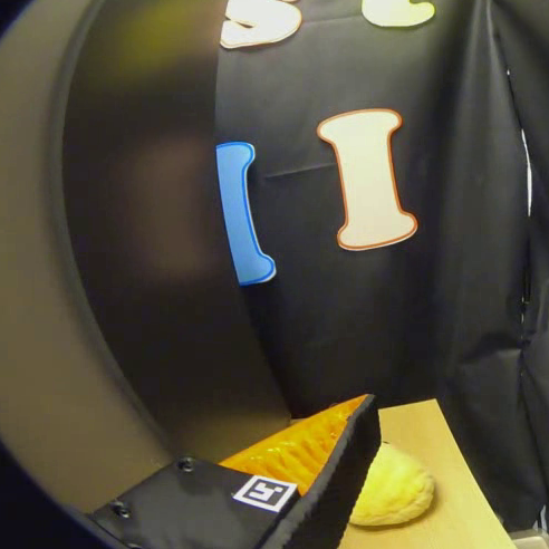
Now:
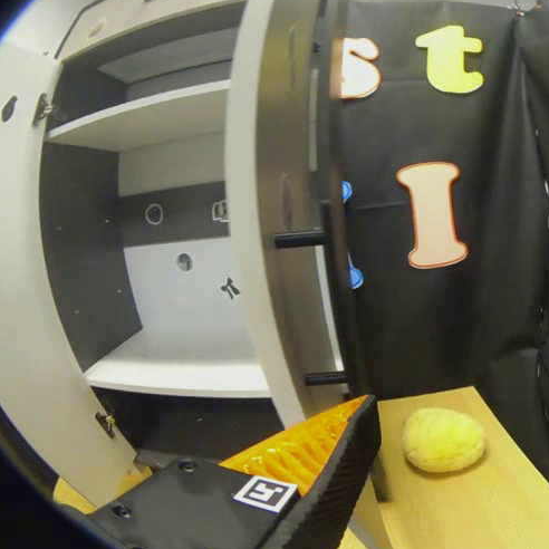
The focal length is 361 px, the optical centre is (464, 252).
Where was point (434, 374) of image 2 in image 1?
[386, 383]
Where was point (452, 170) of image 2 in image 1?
[392, 118]
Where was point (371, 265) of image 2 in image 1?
[288, 249]
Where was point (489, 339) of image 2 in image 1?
[456, 338]
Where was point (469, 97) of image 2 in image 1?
[416, 32]
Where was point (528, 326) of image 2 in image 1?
[506, 321]
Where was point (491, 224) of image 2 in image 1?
[452, 190]
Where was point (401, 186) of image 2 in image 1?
[323, 144]
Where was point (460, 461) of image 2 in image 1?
[395, 516]
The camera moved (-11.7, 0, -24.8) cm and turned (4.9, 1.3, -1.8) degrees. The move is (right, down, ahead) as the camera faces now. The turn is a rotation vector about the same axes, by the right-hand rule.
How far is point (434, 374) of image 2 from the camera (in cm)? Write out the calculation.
Same point in image 1: (386, 383)
Lens distortion: too large to triangulate
Depth by eye ~ 97.2 cm
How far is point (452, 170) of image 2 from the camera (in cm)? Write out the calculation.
Same point in image 1: (392, 118)
Lens distortion: too large to triangulate
Depth by eye ~ 93.8 cm
